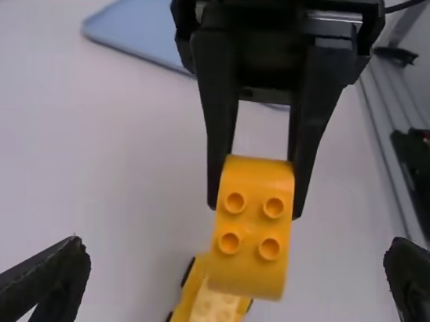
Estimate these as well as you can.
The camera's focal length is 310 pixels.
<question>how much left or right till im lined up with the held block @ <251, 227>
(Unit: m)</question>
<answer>Right by 0.007 m</answer>
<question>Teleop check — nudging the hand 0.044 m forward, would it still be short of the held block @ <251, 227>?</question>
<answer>No</answer>
